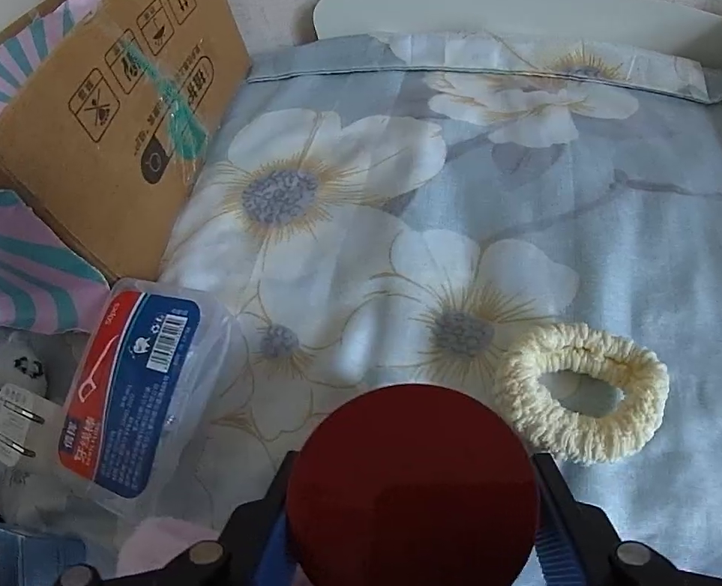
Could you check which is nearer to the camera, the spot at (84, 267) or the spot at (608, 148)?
The spot at (84, 267)
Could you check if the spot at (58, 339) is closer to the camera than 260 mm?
Yes
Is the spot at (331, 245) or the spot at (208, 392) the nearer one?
The spot at (208, 392)
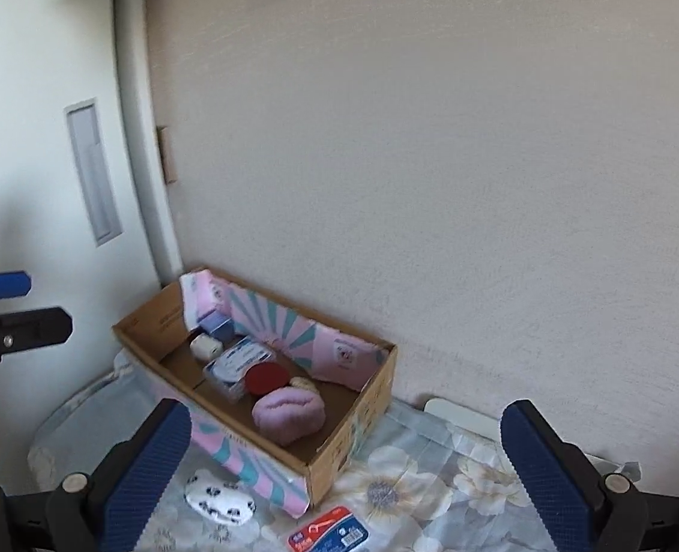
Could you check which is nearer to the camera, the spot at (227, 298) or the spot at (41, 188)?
The spot at (41, 188)
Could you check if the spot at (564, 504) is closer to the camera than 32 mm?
No
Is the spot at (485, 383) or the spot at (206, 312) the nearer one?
The spot at (485, 383)
